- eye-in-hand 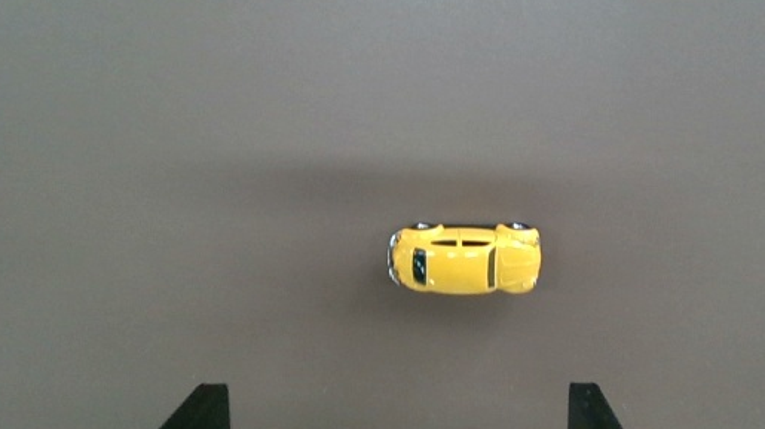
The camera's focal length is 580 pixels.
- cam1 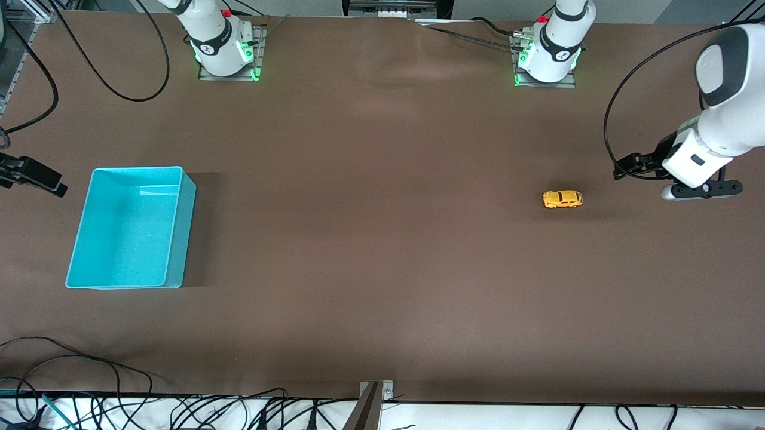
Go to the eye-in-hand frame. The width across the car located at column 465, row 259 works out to 1.9 inches.
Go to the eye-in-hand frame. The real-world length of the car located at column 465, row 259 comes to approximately 4.3 inches.
